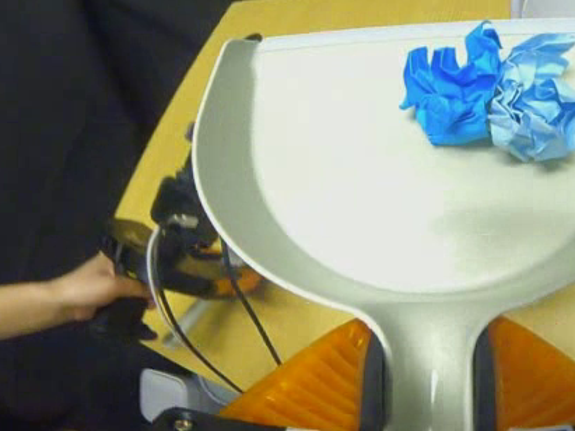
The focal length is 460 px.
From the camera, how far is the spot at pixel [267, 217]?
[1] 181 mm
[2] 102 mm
[1] 181 mm
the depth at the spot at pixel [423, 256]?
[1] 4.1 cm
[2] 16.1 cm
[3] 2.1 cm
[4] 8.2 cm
[2] 16.1 cm
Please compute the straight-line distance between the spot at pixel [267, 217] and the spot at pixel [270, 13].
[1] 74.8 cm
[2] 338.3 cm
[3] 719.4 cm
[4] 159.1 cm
[1] 74.8 cm
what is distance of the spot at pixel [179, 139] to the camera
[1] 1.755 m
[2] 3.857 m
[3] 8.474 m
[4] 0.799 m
[4] 0.799 m
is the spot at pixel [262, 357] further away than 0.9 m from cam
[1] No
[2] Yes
[1] No
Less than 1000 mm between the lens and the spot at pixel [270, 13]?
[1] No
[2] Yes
[2] Yes
